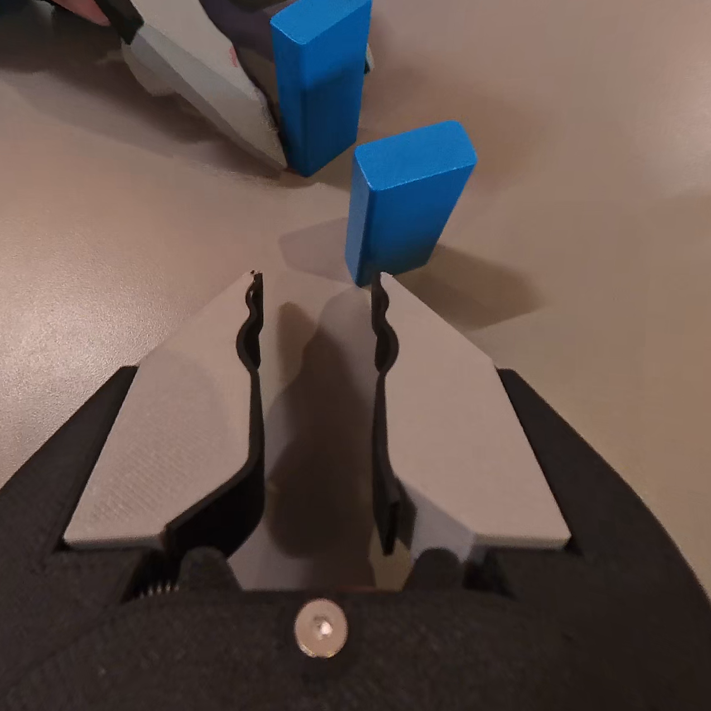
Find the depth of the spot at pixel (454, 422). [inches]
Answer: 3 in.
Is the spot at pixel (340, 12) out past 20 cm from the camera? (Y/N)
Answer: N.
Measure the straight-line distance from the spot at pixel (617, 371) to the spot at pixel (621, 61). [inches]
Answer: 6 in.
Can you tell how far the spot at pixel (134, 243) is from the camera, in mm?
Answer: 165 mm.
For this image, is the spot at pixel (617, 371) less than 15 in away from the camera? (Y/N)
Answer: Y.
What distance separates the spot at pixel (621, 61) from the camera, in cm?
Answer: 20 cm.
